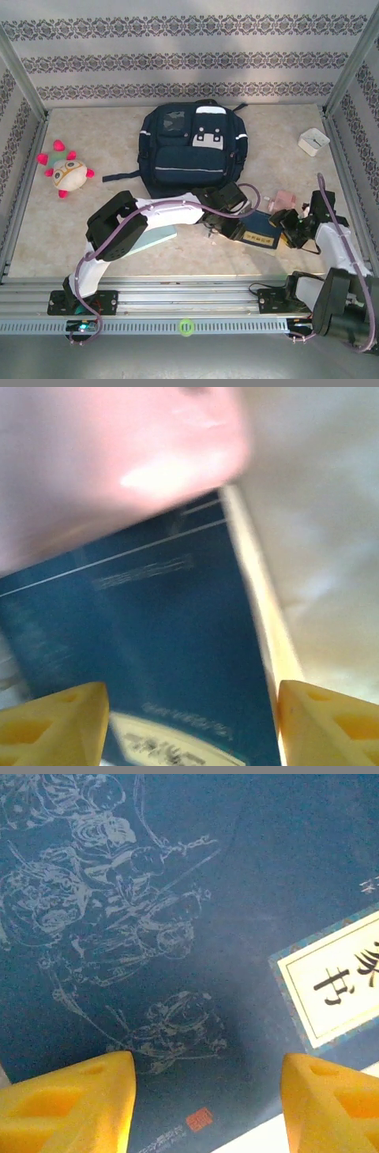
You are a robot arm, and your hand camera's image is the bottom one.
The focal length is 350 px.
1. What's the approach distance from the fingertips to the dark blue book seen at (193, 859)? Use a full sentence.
The along-axis distance from the fingertips to the dark blue book seen at (193, 859) works out to 2.4 cm.
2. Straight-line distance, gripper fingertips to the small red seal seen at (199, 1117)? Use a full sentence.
The small red seal seen at (199, 1117) is located 1.6 cm from the end effector's fingertips.
